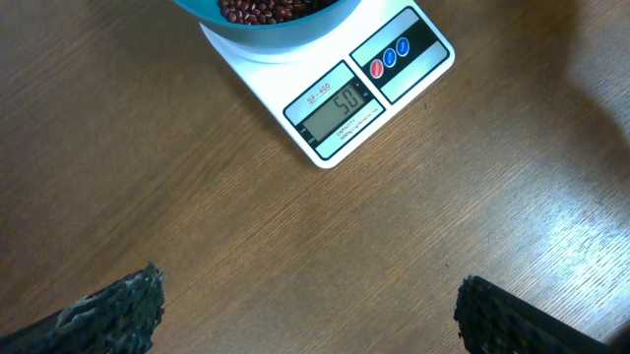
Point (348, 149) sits 26.5cm from the camera.
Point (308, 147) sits 26.4cm from the camera.
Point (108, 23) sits 30.5cm from the camera.
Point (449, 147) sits 27.6cm from the camera.
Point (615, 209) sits 26.5cm from the camera.
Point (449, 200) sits 27.2cm from the camera.
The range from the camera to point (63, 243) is 28.3cm.
